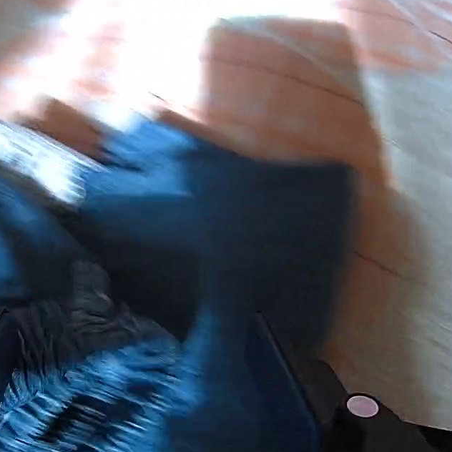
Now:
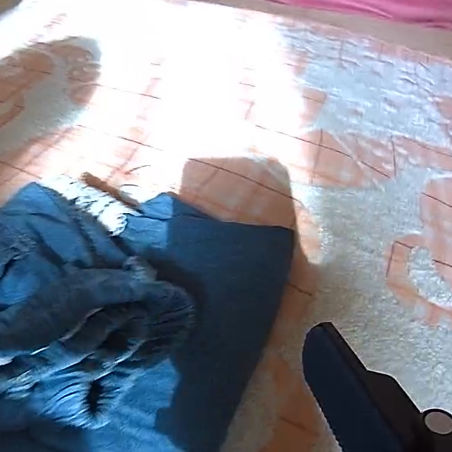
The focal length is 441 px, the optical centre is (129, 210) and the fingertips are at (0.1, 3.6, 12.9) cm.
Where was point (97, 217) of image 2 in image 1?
[48, 185]
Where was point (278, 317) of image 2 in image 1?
[337, 315]
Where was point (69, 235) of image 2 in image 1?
out of view
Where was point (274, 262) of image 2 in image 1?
[322, 220]
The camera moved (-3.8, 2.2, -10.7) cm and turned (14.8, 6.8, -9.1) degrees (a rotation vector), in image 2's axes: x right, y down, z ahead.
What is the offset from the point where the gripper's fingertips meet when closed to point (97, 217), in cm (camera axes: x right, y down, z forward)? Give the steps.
Same point in image 1: (48, 185)
Lens distortion: small
Without the rotation = (48, 185) rotated by (-14.8, -6.8, 9.1) degrees = (-13, 283)
Parallax in x = -13 - 97 = -110 px
Pixels from centre = -13 - 129 = -142 px
Depth = (focal length * move right - pixels from centre * move ahead) / parallax = (441 * (-3.8) - (-142) * (-10.7)) / (-110) = (-1675.8 - 1519.4) / (-110) = -3195.2 / (-110) = 29.0 cm
Right of the camera = (x - centre x) * depth / focal length = (97 - 129) * 29.0 / 441 = -2.1 cm
Down from the camera = (y - centre y) * depth / focal length = (217 - 210) * 29.0 / 441 = 0.5 cm
Offset = (right, down, depth) - fingertips = (-2.1, 0.5, 29.0) - (0.1, 3.6, 12.9) = (-2.2, -3.1, 16.1) cm
Would closing now pinch that exact spot? no
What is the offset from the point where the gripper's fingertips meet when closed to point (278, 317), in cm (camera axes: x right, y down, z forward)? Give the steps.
Same point in image 1: (337, 315)
Lens distortion: large, but it mostly cancels out here
Without the rotation = (337, 315) rotated by (-14.8, -6.8, 9.1) degrees = (266, 468)
Parallax in y = 468 - 317 = 151 px
Pixels from centre = 468 - 210 = 258 px
Depth = (focal length * move down - pixels from centre * move ahead) / parallax = (441 * 2.2 - 258 * (-10.7)) / 151 = (970.2 - (-2760.6)) / 151 = 3730.8 / 151 = 24.7 cm
Right of the camera: about 8.9 cm
Down from the camera: about 6.3 cm
Offset = (right, down, depth) - fingertips = (8.9, 6.3, 24.7) - (0.1, 3.6, 12.9) = (8.8, 2.7, 11.8) cm
Would closing now pinch that exact spot? no
